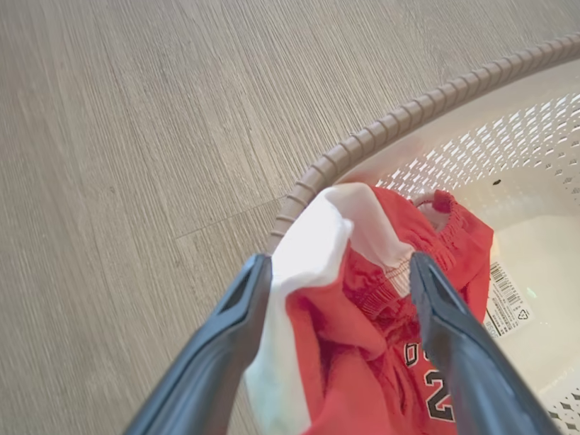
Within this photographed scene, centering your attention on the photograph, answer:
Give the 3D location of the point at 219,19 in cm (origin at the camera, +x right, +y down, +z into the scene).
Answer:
(-6.8, -19.2, 34.8)

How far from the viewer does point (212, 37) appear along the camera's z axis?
1.129ft

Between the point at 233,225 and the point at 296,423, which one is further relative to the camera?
the point at 233,225

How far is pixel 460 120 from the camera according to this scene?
16.7 centimetres

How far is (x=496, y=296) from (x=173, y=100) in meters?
0.330

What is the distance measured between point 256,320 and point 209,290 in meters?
0.217

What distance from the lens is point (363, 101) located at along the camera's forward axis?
322mm

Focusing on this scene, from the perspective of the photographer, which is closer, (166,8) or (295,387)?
(295,387)

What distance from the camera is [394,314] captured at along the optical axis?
0.687 feet

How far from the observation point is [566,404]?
22.6 cm

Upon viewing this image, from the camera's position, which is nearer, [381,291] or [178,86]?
[381,291]

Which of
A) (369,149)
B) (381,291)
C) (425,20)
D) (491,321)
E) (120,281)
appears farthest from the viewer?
(425,20)

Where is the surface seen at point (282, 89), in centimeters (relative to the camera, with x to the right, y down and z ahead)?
(-0.7, -12.0, 32.9)

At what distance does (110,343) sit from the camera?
290 mm

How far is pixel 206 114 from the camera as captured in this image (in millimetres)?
328

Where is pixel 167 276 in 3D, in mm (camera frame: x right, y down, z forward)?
(-97, 48, 299)

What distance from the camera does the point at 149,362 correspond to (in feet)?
0.935

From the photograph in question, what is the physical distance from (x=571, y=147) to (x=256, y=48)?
0.291 metres

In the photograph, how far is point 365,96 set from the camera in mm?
323

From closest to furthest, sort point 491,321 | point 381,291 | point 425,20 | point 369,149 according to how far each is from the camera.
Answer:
point 369,149 → point 381,291 → point 491,321 → point 425,20

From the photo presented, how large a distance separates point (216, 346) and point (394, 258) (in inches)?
4.89

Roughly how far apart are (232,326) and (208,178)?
24.8 centimetres
